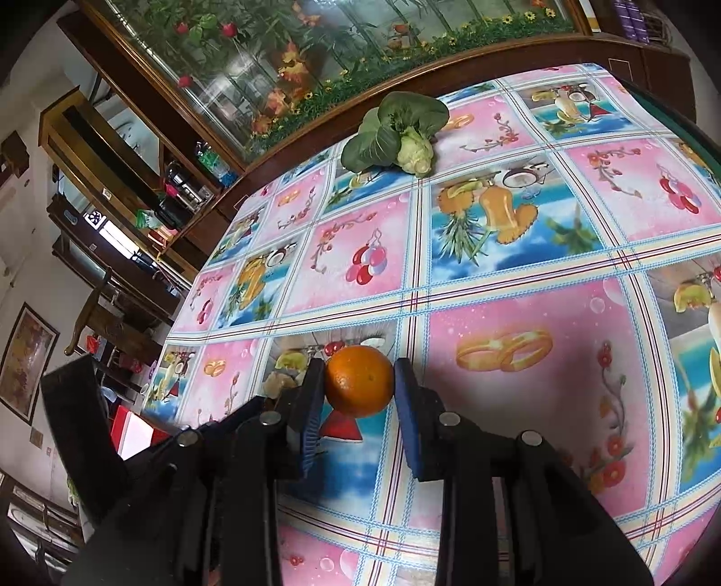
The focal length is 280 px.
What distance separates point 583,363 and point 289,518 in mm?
193

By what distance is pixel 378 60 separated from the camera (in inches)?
32.20

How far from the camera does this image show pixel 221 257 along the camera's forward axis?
1.538 feet

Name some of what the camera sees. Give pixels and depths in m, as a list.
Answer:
- orange (359, 380): 0.109 m

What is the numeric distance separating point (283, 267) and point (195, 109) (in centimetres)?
137.8

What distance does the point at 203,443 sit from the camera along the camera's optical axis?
0.212 ft

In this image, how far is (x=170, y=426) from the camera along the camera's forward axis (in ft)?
0.885

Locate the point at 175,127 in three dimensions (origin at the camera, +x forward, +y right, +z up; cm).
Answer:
(110.7, -103.8, 96.8)

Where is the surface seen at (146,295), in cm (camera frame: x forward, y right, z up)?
(286.3, -276.0, 2.5)

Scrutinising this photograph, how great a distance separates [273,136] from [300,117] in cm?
18.0

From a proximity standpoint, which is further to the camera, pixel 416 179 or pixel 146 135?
pixel 146 135

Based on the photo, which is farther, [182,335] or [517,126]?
[182,335]

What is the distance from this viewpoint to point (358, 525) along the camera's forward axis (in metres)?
0.113

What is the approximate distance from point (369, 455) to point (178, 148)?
5.583 ft

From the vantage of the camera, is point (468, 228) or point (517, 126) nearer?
point (468, 228)

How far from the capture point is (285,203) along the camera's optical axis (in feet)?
1.439

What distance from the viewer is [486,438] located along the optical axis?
0.068 metres

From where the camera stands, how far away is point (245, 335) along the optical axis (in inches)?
10.91
